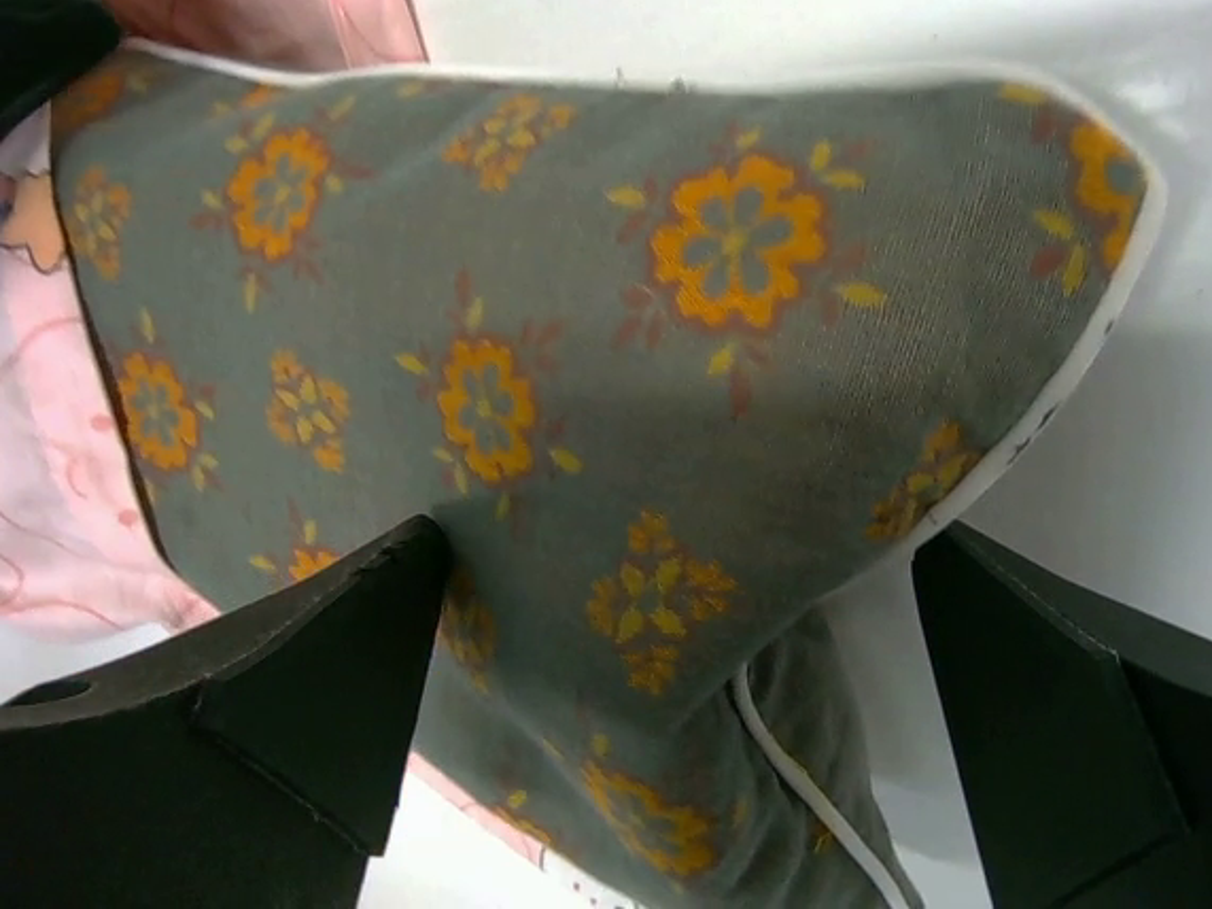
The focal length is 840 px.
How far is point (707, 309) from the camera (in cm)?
10.7
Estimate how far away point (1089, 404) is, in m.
0.144
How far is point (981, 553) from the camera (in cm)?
12.0
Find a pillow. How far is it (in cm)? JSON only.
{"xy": [686, 351], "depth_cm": 10.8}
